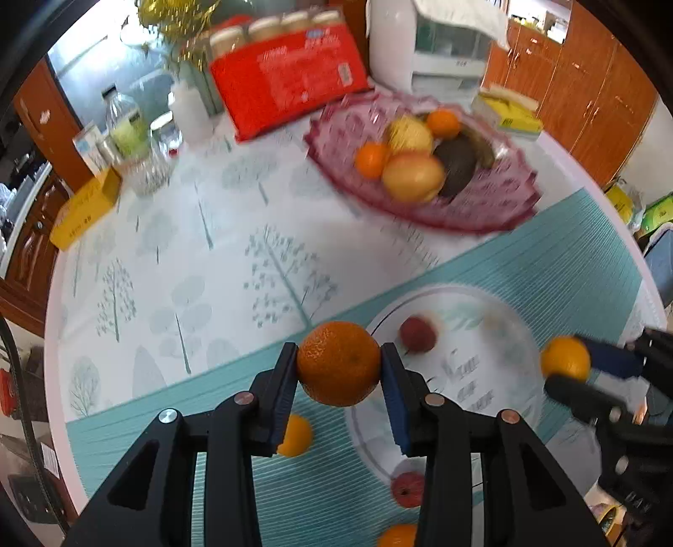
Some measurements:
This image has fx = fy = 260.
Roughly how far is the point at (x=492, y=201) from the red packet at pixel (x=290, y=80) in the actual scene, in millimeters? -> 349
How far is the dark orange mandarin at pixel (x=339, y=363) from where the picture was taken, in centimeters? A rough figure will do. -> 10
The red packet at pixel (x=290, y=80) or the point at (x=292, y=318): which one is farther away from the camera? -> red packet at pixel (x=290, y=80)
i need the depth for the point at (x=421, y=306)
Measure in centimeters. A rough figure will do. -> 23
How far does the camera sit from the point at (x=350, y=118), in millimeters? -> 297
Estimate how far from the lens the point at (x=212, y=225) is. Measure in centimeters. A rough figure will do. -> 29
